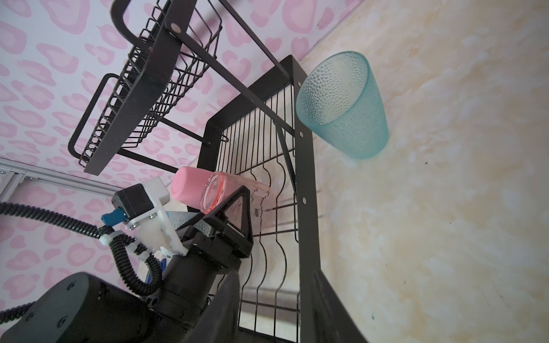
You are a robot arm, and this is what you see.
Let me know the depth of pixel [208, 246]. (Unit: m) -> about 0.208 metres
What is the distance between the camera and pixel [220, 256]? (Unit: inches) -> about 8.4 inches
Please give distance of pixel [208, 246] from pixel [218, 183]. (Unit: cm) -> about 9.5 centimetres
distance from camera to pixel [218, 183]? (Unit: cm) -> about 28.1 centimetres
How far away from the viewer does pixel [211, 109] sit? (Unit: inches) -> about 21.7 inches
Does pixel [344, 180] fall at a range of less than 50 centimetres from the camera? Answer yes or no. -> yes
